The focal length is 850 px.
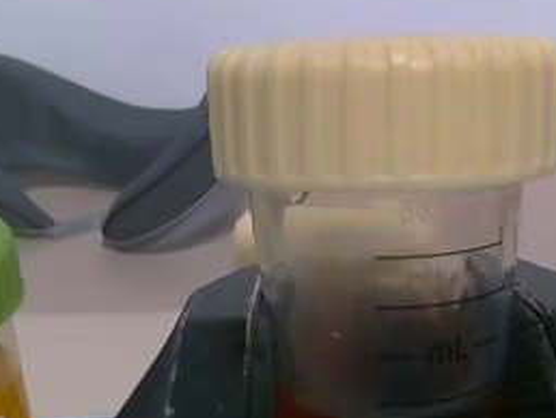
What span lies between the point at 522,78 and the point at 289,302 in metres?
0.03

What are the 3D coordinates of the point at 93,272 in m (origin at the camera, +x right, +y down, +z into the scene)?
(-0.088, 0.031, 0.409)

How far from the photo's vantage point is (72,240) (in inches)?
17.72

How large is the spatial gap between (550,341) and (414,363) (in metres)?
0.01

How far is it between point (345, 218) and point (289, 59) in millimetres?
14

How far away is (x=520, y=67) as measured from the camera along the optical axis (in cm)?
7.1

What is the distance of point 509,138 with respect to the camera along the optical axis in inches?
2.81

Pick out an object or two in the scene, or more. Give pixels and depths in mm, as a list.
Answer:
- cream cap [388, 115]: 69 mm

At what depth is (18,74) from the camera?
49.6 cm

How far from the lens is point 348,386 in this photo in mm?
75

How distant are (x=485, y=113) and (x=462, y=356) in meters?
0.02

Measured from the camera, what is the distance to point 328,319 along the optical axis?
0.07m

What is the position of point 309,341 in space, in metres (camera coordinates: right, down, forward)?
(0.003, 0.012, 0.077)

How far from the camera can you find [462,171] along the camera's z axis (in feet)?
0.23

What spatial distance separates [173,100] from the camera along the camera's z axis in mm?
531
